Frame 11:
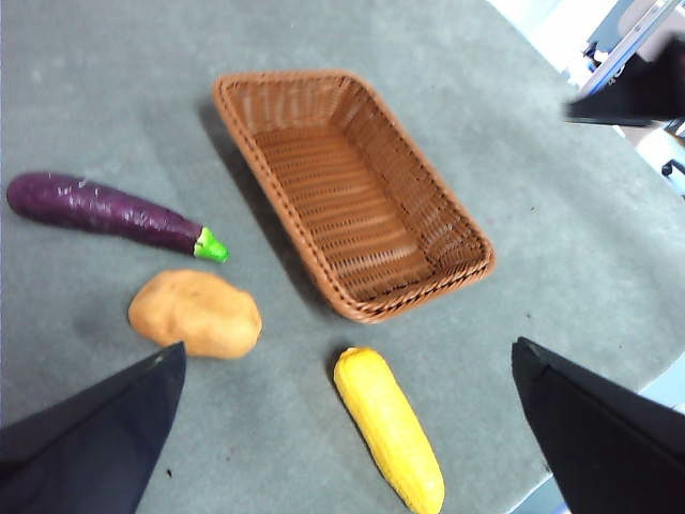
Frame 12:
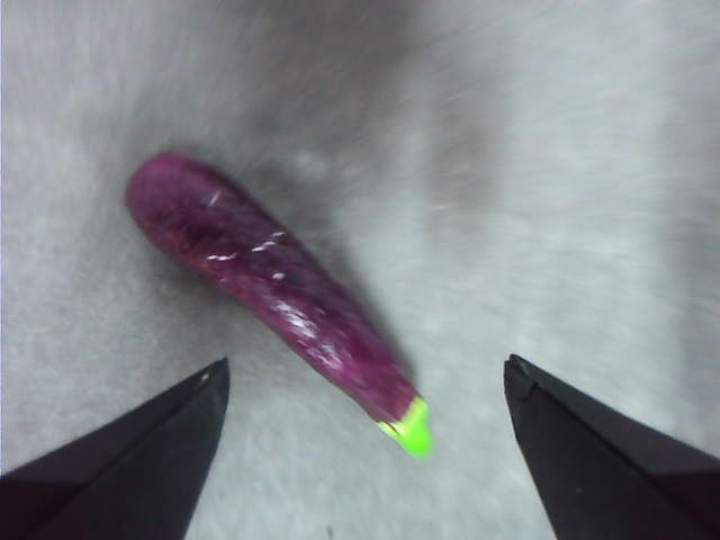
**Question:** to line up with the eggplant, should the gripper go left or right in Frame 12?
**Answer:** left

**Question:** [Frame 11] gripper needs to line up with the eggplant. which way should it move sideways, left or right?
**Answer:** left

